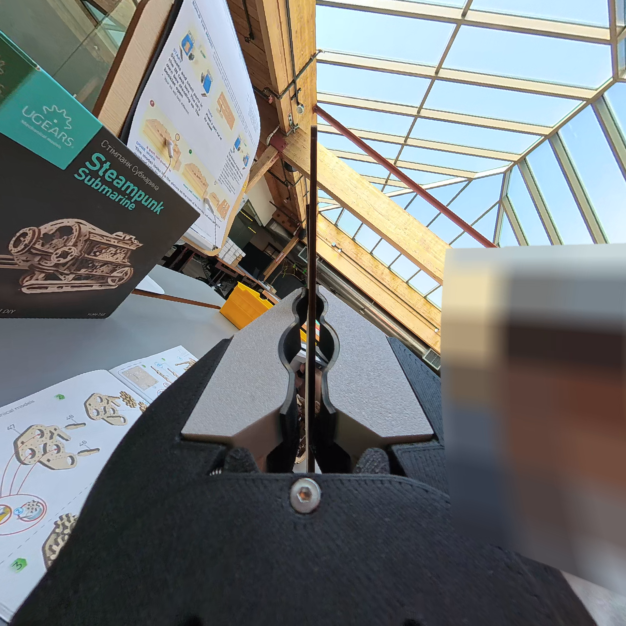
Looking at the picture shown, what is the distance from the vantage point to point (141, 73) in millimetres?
298

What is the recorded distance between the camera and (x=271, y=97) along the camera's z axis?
3888mm

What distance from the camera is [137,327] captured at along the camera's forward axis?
1.149 ft

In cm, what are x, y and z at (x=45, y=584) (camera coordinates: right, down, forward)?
(-4.4, 4.5, 4.3)

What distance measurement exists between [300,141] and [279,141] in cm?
37.5

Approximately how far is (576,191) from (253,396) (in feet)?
20.21

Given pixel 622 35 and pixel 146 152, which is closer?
pixel 146 152

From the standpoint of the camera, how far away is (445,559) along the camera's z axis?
0.04 meters

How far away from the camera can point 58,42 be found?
112.07 inches

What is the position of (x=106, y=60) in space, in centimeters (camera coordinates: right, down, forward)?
(-256.6, -312.8, 325.8)

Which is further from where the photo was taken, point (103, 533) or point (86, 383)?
point (86, 383)

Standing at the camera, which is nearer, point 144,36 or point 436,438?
point 436,438

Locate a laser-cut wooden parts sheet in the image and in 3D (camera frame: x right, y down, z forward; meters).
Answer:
(313, 220), at (0.000, -0.048, 0.136)

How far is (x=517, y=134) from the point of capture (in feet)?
15.55

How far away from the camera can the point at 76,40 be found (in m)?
2.96

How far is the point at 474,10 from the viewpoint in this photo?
333.9cm

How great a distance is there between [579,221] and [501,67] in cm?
261.3

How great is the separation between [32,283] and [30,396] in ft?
0.32
